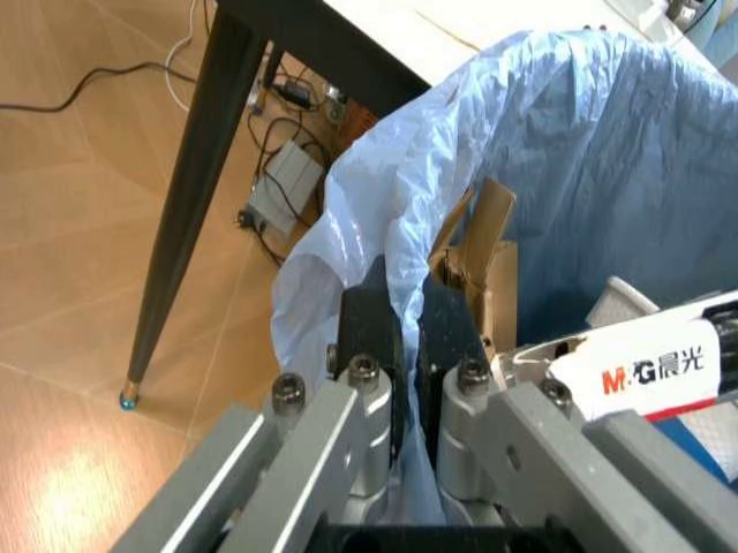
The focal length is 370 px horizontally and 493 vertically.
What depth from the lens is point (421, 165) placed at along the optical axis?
0.405 feet

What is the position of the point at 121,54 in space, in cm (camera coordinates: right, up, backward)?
(-70.1, 48.2, -104.6)

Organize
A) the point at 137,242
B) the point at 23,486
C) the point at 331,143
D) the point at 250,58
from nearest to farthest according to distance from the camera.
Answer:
the point at 250,58, the point at 23,486, the point at 137,242, the point at 331,143

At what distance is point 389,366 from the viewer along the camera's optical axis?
3.76 inches

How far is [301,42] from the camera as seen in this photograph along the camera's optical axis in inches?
9.77

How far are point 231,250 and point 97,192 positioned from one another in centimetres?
31.8

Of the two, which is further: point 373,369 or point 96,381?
point 96,381

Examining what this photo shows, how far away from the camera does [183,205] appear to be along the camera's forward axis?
430mm

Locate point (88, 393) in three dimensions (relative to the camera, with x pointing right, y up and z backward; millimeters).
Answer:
(-553, -168, -727)

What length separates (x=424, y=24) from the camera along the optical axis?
26.8cm

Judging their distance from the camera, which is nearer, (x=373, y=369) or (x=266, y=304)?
(x=373, y=369)

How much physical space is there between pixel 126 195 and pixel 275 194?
366 mm

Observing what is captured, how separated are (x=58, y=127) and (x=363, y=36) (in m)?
1.004

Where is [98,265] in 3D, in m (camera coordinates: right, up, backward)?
(-0.600, 0.024, -0.821)

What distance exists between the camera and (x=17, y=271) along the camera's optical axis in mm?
743

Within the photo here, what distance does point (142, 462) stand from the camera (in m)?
0.728

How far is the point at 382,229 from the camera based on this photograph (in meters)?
0.132

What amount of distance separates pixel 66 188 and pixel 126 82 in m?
0.310

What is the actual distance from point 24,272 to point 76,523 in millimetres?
395

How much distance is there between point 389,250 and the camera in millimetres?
116

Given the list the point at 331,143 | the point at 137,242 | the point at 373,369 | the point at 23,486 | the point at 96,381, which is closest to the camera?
the point at 373,369

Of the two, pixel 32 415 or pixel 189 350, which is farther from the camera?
pixel 189 350

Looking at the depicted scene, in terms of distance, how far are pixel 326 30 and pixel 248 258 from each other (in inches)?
32.52
